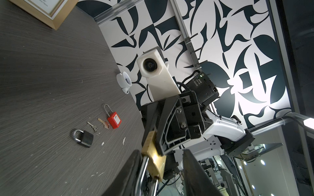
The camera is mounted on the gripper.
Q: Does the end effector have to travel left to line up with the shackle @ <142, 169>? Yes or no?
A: yes
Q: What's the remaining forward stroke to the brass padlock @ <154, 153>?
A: 0.2 in
